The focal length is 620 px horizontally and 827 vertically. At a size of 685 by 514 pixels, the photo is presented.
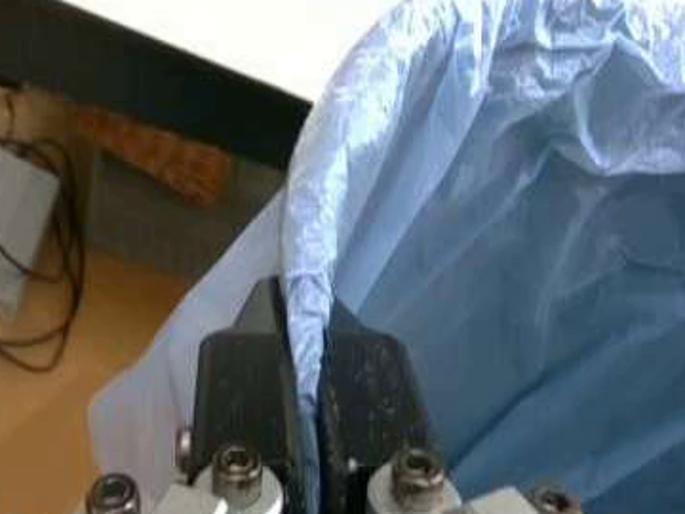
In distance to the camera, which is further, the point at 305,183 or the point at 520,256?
the point at 520,256

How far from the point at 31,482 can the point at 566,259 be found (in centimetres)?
89.7

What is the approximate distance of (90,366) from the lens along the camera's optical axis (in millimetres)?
1026

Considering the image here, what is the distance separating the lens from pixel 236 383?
104 mm

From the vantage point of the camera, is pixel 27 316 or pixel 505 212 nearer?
pixel 505 212

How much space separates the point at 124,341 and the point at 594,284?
999mm

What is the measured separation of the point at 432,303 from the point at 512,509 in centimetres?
14.2

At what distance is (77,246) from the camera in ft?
3.74

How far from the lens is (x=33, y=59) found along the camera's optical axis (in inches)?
10.37

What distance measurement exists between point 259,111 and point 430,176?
0.14 meters

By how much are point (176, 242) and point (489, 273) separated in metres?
1.07

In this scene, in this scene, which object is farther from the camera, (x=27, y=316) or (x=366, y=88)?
(x=27, y=316)

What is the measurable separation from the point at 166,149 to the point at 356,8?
84.1 centimetres

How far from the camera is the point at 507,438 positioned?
0.24 meters

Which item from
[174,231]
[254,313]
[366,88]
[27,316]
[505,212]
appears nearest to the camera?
[254,313]

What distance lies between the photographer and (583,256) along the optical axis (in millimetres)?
219

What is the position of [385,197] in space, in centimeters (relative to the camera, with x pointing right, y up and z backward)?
(1.1, 1.2, -17.9)

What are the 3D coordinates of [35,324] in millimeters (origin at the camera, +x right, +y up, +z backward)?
(-539, -87, -1010)

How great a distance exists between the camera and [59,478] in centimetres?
90.0

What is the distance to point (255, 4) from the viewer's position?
12.27 inches

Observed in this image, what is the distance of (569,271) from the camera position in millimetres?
221

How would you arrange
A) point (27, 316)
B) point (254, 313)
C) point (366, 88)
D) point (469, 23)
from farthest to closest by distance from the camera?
point (27, 316)
point (469, 23)
point (366, 88)
point (254, 313)

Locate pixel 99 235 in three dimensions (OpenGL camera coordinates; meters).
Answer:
(-0.472, 0.033, -1.150)
